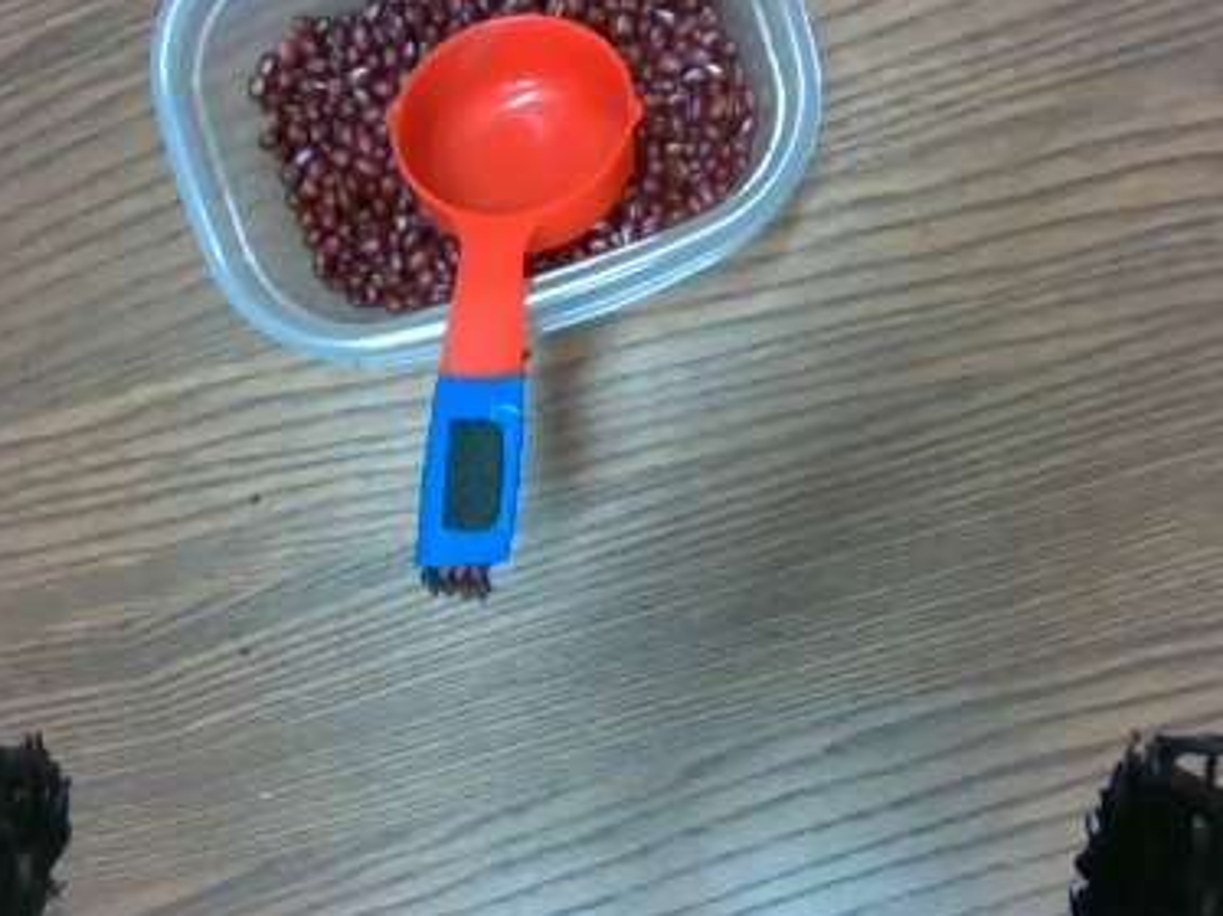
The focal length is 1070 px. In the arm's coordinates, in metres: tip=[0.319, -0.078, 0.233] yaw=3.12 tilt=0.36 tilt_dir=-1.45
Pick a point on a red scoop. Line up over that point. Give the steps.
Red scoop: at (515, 129)
Where the gripper would land: (632, 472)
Error right in the picture ≈ -0.033 m
Error up in the picture ≈ 0.100 m
Picture right, in the arm's axes = (cos(yaw), sin(yaw)) = (cos(3.12), sin(3.12)) = (-1.000, 0.022)
Picture up, in the arm's axes = (-sin(yaw), cos(yaw)) = (-0.022, -1.000)
Move = error right * picture right + error up * picture up = -0.033 * (-1.000, 0.022) + 0.100 * (-0.022, -1.000) = (0.031, -0.101) m
New position = tip + move = (0.319, -0.078) + (0.031, -0.101) = (0.350, -0.179) m
Distance to move = sqrt(0.031^2 + (-0.101)^2) = 0.106 m
Lined up to begin with (within 0.02 m)? 0.106 >= 0.02, so no
